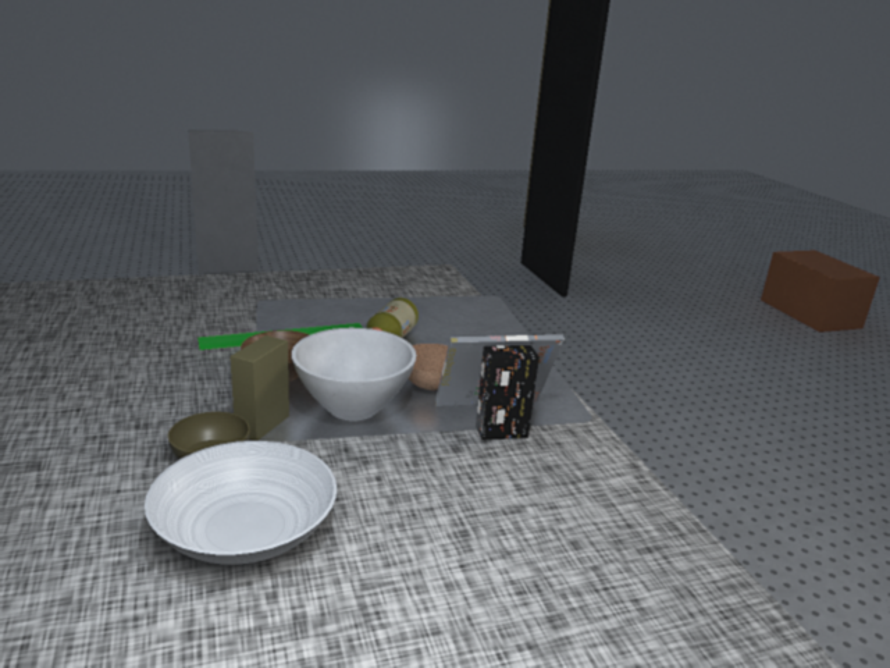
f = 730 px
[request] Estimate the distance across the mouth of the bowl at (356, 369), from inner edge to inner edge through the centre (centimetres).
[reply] Around 14.3 centimeters
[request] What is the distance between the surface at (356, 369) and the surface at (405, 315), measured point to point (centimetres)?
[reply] Around 17.2 centimeters
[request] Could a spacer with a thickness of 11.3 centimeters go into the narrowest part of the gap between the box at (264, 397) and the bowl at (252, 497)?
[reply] No
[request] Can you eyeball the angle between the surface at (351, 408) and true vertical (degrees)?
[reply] Around 35°
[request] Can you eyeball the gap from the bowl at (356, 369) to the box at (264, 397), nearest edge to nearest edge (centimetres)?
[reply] Around 0.6 centimeters
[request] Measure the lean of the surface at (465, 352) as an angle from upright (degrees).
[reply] Around 26°
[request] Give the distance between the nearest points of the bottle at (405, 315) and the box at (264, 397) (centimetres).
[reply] Around 20.0 centimeters
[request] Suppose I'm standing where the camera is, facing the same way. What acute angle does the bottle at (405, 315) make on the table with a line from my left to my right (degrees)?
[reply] Around 71°
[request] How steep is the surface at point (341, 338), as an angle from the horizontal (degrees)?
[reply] Around 74°
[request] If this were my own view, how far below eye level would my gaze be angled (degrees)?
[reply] Around 24°
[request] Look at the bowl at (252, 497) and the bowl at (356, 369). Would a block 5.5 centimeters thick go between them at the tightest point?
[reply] Yes
